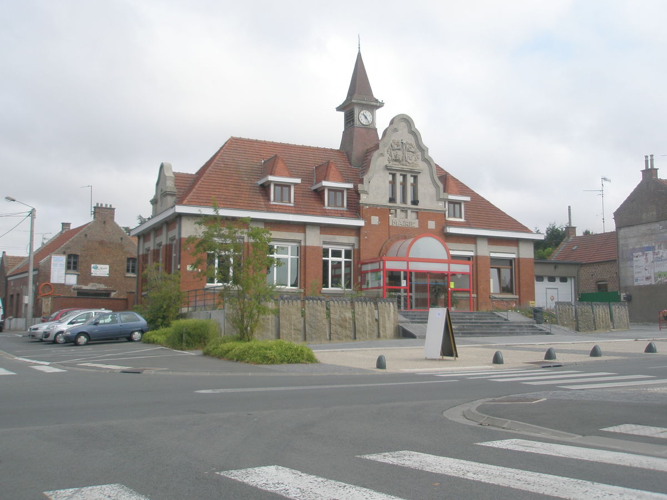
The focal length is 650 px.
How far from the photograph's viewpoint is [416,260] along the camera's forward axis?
109ft

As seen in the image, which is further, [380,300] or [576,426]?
[380,300]

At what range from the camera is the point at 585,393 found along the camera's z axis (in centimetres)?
1171

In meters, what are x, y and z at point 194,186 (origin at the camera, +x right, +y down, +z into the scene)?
(-6.85, -3.15, 32.22)

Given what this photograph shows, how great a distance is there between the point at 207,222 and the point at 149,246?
1613 centimetres

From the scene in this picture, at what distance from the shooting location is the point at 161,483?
5738mm

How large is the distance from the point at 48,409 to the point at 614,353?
18.2 m

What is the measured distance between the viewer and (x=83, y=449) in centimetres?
708

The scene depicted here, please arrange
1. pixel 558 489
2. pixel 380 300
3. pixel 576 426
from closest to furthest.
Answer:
pixel 558 489, pixel 576 426, pixel 380 300

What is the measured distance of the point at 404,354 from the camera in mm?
21891

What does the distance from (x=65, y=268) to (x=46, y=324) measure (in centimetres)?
2503

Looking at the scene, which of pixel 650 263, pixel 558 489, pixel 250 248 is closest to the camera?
pixel 558 489

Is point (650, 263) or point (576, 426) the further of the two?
point (650, 263)

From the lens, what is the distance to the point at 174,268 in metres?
32.6

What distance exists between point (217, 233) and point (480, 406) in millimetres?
12911

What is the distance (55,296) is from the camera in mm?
45438

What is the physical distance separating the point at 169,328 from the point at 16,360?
660cm

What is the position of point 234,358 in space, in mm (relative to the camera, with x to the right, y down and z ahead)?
(-2951, 3234, 19500)

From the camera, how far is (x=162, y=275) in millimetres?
29500

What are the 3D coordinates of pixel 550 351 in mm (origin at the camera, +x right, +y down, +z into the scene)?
(6379, 2981, 19156)

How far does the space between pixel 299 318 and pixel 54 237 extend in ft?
153

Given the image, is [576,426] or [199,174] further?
[199,174]

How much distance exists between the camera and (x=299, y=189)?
34938 millimetres
